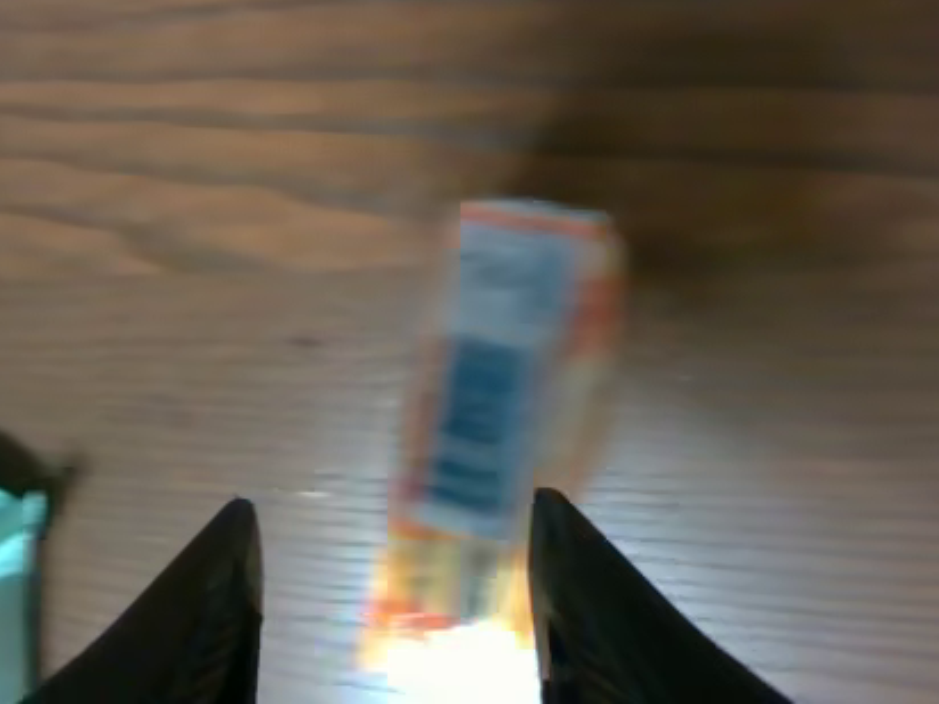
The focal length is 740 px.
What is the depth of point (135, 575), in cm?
18.8
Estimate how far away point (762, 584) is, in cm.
14.3
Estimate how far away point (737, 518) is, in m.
0.145
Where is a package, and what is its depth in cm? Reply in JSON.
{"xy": [502, 427], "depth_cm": 10.4}
